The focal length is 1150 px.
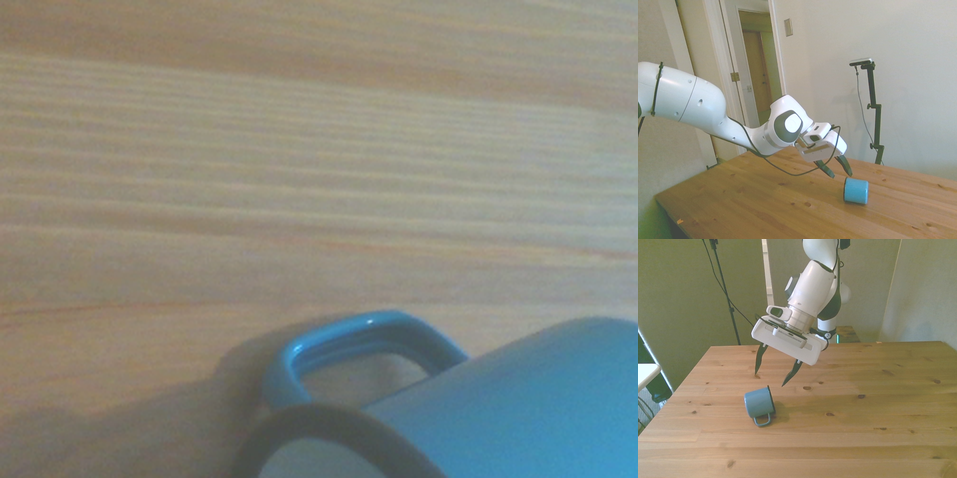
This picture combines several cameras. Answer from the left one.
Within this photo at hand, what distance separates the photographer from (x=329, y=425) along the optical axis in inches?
7.88

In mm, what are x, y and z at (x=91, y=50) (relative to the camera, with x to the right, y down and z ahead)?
(-53, -44, 273)

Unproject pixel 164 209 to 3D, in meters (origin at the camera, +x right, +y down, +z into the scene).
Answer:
(-0.035, -0.007, 0.266)

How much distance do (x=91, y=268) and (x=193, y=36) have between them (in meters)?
0.067

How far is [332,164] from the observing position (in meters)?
0.290

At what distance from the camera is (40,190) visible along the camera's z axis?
0.841ft

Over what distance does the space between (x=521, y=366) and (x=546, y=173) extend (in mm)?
112

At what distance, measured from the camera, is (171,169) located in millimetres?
271

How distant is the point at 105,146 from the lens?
26.6 cm

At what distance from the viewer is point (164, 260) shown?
0.860 feet

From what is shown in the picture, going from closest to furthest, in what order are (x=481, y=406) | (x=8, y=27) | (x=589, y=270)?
(x=481, y=406) → (x=8, y=27) → (x=589, y=270)

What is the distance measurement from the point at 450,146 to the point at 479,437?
12.8cm

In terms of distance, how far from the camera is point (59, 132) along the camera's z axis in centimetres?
26.3

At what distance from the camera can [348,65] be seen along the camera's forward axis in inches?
11.89

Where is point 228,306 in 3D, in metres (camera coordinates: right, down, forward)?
(-0.020, 0.015, 0.265)

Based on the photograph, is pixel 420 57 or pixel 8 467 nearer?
pixel 8 467

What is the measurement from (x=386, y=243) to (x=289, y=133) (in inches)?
1.45

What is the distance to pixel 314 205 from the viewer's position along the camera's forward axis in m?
0.283

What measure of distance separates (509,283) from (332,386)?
60 mm

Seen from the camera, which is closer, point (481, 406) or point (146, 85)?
point (481, 406)

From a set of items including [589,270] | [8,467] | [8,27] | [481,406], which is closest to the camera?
[481,406]

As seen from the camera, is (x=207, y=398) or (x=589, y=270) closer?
(x=207, y=398)

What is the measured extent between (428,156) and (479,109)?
0.025m
